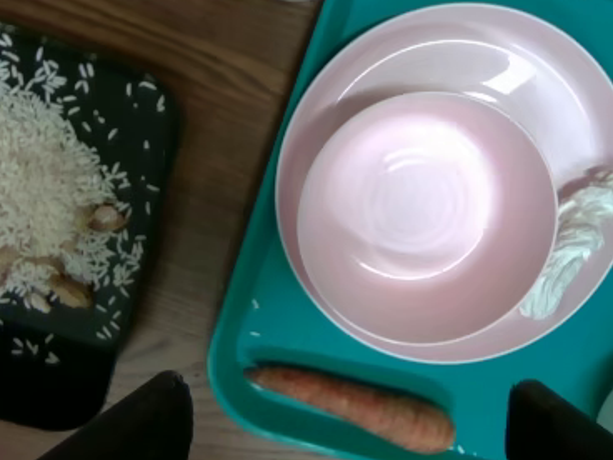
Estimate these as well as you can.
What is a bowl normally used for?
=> A bowl is normally used for holding or serving food.
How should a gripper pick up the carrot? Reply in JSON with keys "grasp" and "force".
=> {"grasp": "close the jaws across its narrow width, near the middle", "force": "firm but moderate"}
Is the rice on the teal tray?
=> No, the pile of rice is on the black tray.
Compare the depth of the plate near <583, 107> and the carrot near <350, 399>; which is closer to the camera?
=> The plate.
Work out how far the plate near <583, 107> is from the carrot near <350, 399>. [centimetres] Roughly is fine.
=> Roughly 20 centimetres.
